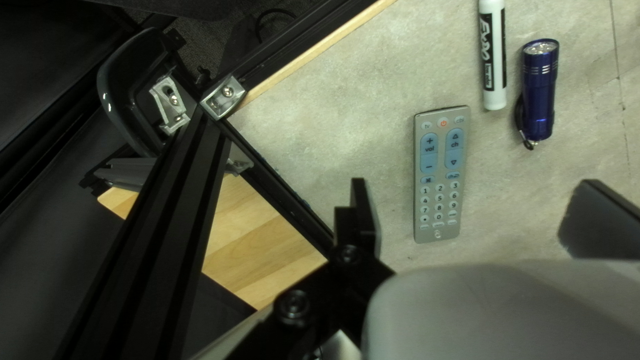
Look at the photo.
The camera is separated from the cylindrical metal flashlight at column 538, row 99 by 30.0 cm.
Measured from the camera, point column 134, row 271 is 15.4 cm away.
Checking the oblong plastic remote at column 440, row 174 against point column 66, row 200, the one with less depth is the oblong plastic remote at column 440, row 174.
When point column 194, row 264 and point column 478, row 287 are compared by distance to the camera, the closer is point column 478, row 287.
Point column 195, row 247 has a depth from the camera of 19.4 cm.
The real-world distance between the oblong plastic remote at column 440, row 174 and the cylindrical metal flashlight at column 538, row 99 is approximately 10.1 cm.
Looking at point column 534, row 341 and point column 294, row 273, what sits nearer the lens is point column 534, row 341.
